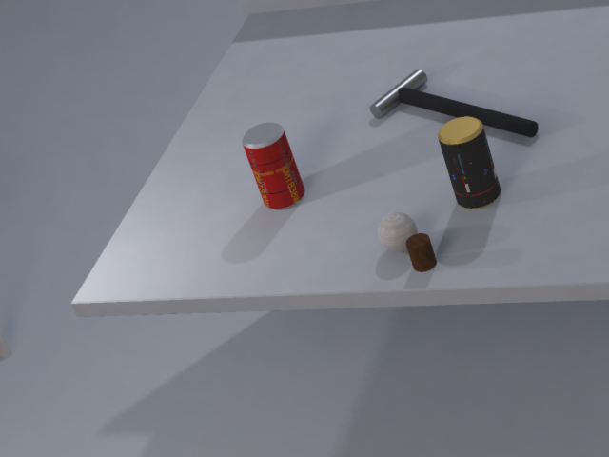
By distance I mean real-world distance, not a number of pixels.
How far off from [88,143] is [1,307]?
631mm

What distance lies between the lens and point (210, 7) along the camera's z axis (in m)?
4.87

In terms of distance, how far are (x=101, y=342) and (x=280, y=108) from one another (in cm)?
88.8

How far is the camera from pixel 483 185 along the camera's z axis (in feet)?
8.64

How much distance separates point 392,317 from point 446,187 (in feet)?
2.75

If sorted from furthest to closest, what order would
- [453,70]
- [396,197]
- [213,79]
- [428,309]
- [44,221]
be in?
[44,221] → [428,309] → [213,79] → [453,70] → [396,197]

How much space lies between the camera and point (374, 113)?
294.4cm

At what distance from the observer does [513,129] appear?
277.6cm

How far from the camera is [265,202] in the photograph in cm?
281.3

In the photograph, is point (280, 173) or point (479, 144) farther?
point (280, 173)

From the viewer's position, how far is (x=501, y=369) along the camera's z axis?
3.31 m

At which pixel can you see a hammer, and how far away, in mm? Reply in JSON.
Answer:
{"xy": [447, 107], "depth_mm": 2870}

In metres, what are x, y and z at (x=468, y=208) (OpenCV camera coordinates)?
(0.237, -0.029, 2.656)

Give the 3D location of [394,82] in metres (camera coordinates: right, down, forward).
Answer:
(0.148, -0.240, 3.024)

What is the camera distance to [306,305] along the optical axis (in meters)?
2.62

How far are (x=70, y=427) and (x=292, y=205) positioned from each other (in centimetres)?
95.3

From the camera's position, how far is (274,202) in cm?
279.7

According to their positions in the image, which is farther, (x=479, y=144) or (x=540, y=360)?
(x=540, y=360)
